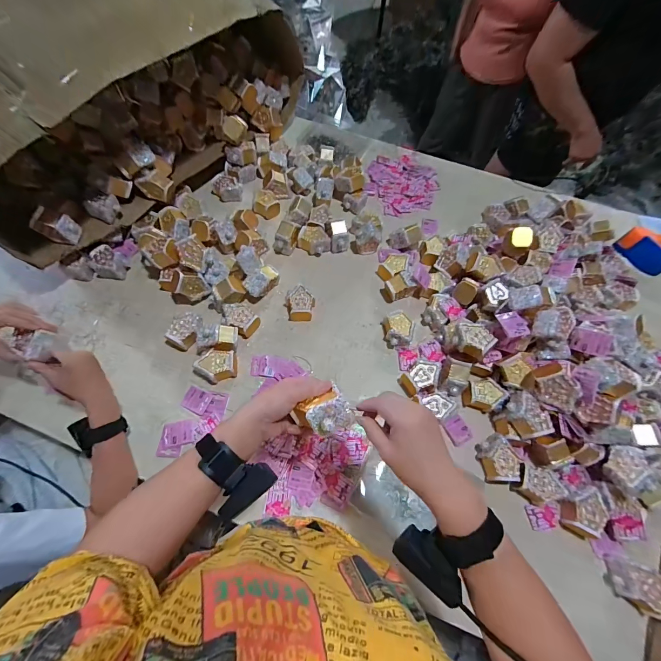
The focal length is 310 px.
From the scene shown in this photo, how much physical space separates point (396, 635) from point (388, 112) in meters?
2.840

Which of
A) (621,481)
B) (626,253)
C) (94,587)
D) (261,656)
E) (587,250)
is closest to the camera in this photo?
(261,656)

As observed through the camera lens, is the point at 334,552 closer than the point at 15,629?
No

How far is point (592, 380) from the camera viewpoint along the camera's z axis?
0.568 m

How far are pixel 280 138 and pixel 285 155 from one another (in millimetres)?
119

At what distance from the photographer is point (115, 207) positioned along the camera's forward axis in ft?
2.469

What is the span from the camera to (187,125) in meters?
0.841

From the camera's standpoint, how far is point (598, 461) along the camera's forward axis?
0.600 metres

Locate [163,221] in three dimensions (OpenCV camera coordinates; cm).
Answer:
(-43.4, -28.3, 80.7)

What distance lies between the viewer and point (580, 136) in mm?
921

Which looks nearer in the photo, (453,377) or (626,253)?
(453,377)

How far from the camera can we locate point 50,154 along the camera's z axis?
0.681 m

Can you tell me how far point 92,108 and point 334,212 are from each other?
1.997ft

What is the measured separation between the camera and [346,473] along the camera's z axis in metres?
0.598

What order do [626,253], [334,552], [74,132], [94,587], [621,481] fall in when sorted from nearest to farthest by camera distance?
1. [94,587]
2. [334,552]
3. [621,481]
4. [74,132]
5. [626,253]

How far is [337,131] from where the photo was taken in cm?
111.1

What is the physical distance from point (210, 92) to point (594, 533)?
129.0cm

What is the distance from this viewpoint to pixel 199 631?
0.201m

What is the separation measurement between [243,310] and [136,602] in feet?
1.731

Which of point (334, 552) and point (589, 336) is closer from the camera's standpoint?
point (334, 552)

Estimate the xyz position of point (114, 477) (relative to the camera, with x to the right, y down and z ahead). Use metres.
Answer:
(-0.394, 0.268, 0.566)

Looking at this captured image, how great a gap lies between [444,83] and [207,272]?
1.503 m

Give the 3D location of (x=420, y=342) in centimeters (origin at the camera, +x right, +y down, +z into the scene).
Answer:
(21.7, 2.8, 74.4)
